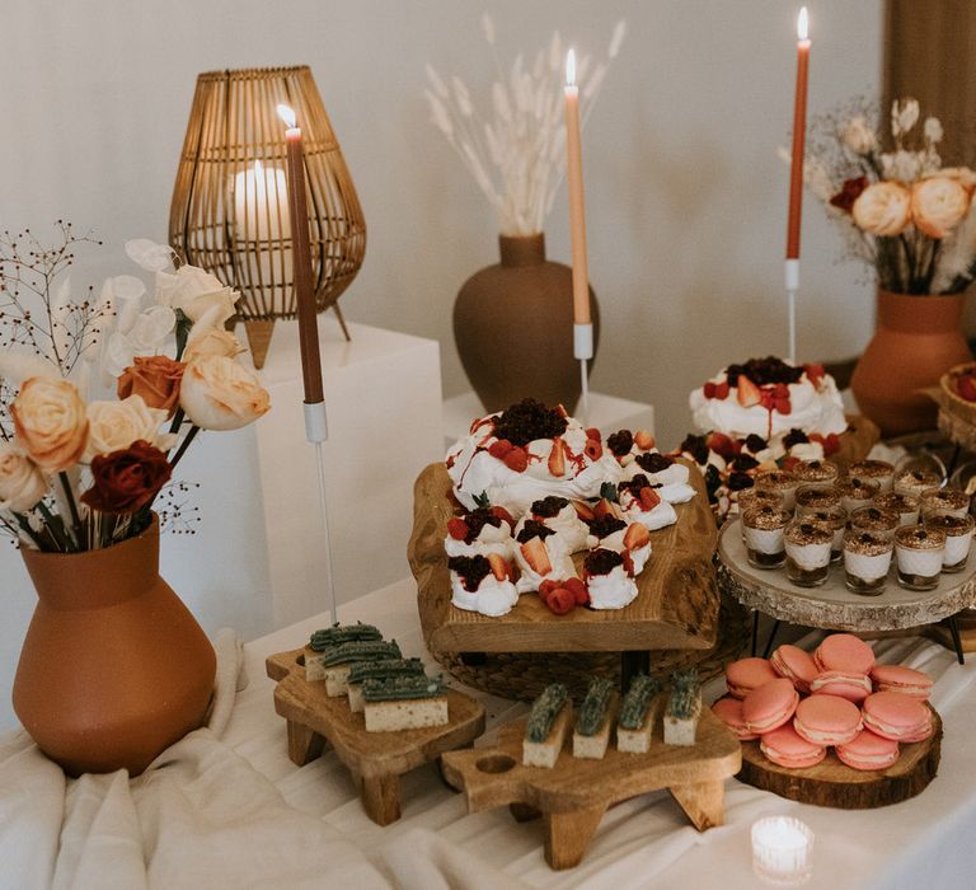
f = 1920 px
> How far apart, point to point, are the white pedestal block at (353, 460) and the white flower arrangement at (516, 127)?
51.9 cm
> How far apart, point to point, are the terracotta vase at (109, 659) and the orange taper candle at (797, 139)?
104.4 cm
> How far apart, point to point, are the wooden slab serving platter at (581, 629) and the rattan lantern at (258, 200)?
75.2 cm
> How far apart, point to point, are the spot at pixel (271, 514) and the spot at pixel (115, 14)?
71.4 cm
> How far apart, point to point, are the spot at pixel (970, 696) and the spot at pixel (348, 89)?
135.5 cm
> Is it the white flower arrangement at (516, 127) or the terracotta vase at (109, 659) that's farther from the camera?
The white flower arrangement, by depth.
